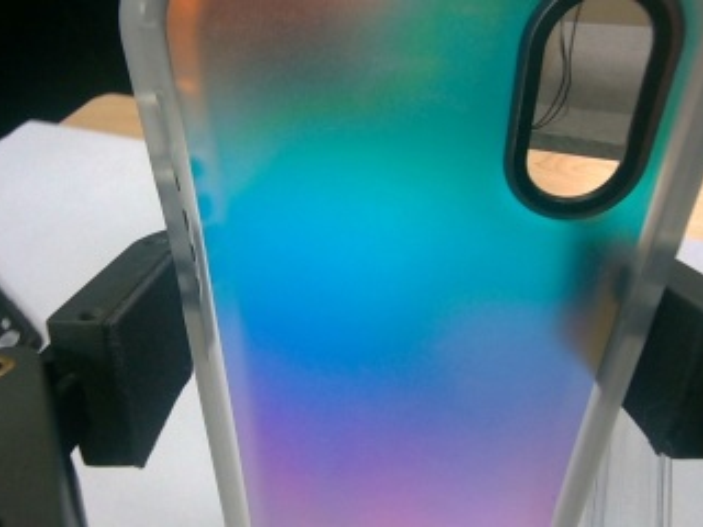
**Estimate how far from the lens the surface at (97, 264) is. (in cm) Number only.**
38.5

**Estimate how far from the lens the surface at (324, 126) is. (in cm) Number only.**
6.5

**Estimate how far from the lens the surface at (642, 442) is. (in cm) Number only.**
23.3

**Estimate how far from the lens the surface at (77, 284) is. (in cm) Number only.**
37.3

**Estimate how far from the lens the surface at (42, 236) is. (in cm) Number only.**
42.0

